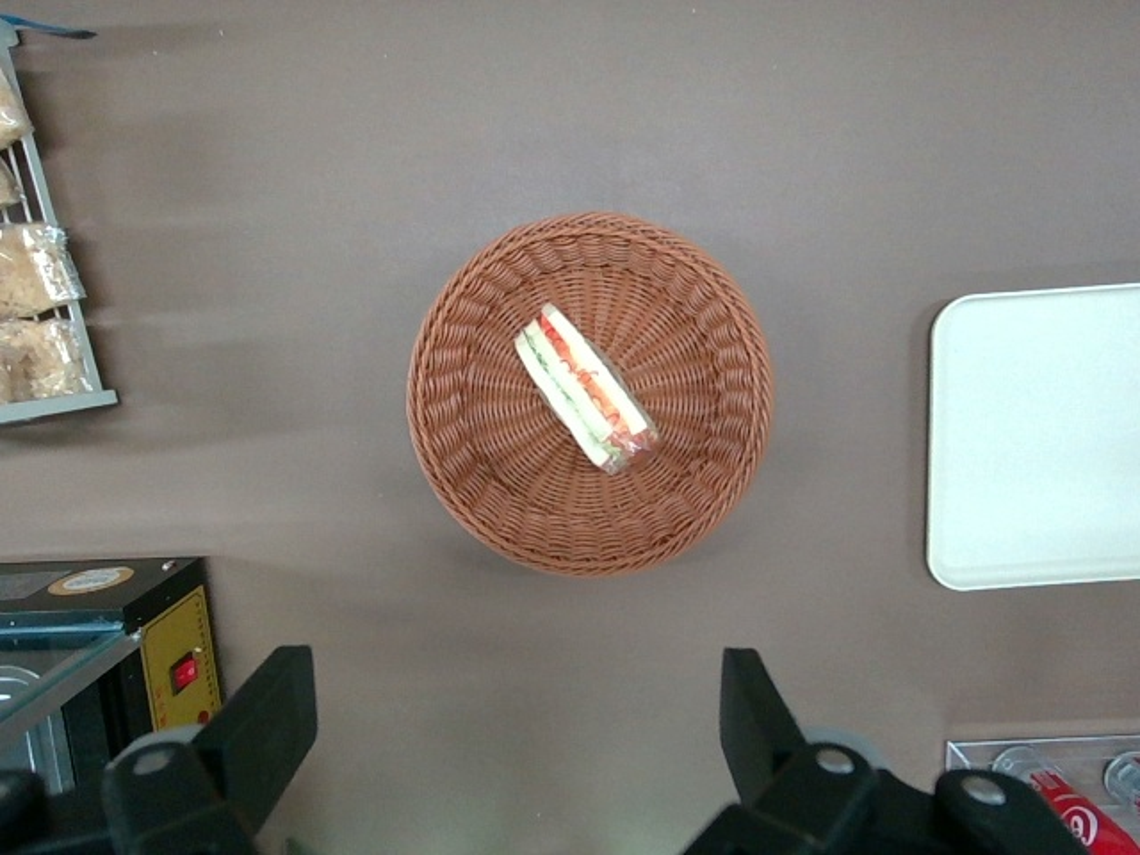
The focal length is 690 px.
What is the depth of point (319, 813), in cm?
68.6
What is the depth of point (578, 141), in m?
0.573
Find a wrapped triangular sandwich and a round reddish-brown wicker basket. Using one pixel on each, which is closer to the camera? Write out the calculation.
Wrapped triangular sandwich: at (583, 389), depth ≈ 50.7 cm
Round reddish-brown wicker basket: at (469, 446), depth ≈ 60.2 cm
Compare the depths: 50.7 < 60.2
Closer to the camera: wrapped triangular sandwich
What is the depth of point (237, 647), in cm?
65.7
